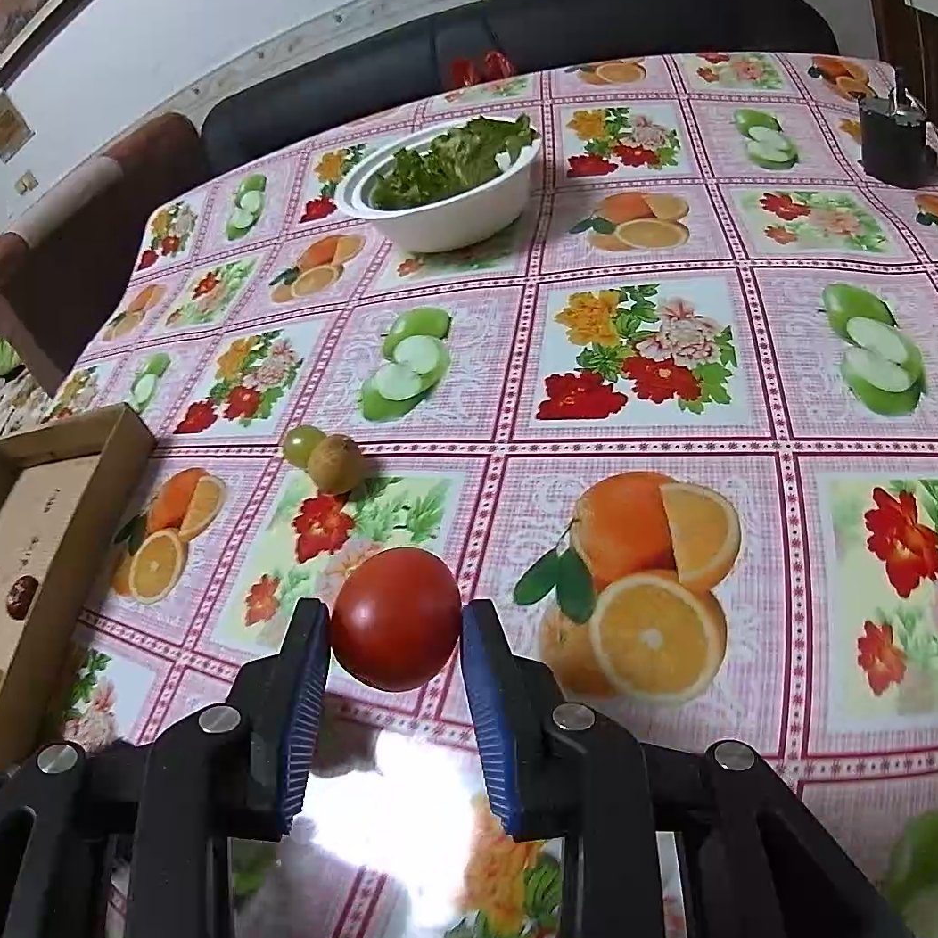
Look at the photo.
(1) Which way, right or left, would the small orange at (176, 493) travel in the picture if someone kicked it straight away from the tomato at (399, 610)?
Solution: left
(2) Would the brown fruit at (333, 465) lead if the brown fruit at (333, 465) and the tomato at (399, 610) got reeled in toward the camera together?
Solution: no
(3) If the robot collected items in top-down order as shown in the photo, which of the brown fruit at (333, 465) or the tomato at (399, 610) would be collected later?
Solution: the tomato
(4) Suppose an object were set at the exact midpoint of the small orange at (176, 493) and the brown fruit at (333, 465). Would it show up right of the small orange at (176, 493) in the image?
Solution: yes
